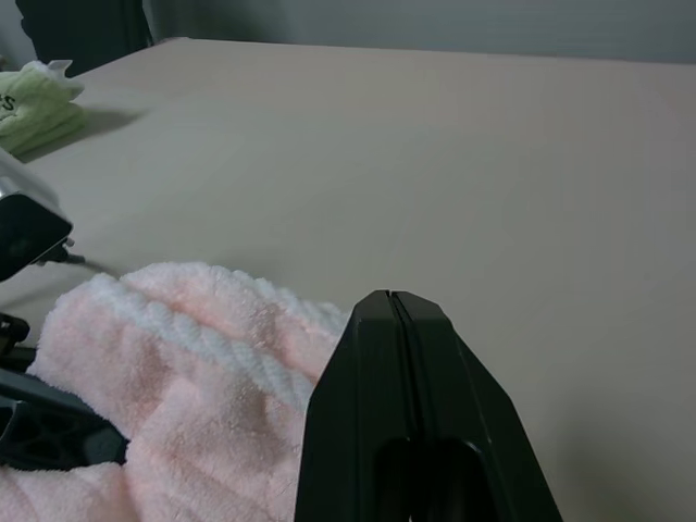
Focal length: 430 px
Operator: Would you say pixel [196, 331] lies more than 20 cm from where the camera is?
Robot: No
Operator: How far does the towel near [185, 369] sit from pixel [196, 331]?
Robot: Approximately 1.0 cm
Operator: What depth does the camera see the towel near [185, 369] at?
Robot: Approximately 11.2 cm
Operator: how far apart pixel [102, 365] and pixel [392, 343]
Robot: Approximately 8.6 cm
